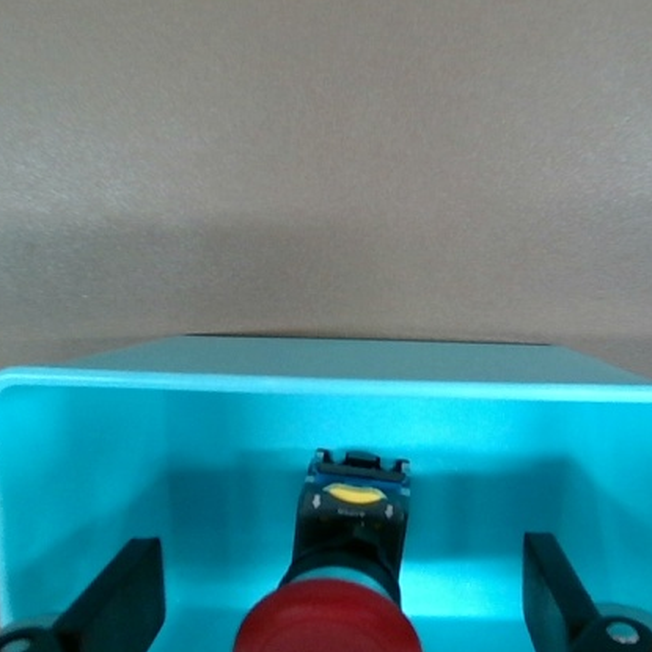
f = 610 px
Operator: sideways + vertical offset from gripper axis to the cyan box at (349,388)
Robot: Go 0.1 inches to the right and 2.1 inches up.
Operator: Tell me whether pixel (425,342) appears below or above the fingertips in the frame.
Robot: In the frame, pixel (425,342) is above the fingertips.
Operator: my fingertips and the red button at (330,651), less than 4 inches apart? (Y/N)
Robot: Y
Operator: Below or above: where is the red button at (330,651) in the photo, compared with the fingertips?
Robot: The red button at (330,651) appears below the fingertips in the photo.
